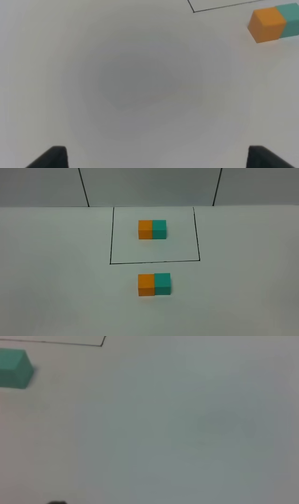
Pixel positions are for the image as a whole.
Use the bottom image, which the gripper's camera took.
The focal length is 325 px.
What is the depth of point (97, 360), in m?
0.516
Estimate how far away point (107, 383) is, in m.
0.485
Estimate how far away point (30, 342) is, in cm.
53.8
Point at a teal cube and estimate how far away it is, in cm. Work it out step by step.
Pixel: (13, 367)
Edges: (17, 349), (17, 388)
Span in pixels = 388 - 349 = 39 px
Real span: about 5.5 cm
Distance from the camera = focal length * real span / span in pixels = 325 * 5.5 / 39 = 45.8 cm
